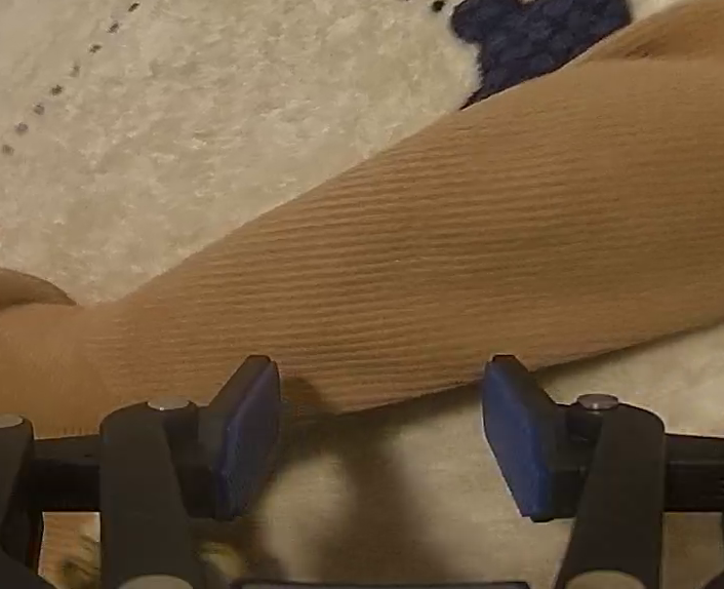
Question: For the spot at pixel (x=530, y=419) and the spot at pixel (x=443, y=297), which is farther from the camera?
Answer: spot at pixel (x=443, y=297)

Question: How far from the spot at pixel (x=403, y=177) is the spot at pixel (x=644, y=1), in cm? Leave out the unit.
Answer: 10.2

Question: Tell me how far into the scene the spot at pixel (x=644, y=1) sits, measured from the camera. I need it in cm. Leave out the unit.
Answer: 19.7

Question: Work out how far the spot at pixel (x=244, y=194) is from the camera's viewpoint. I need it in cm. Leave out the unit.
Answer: 25.2

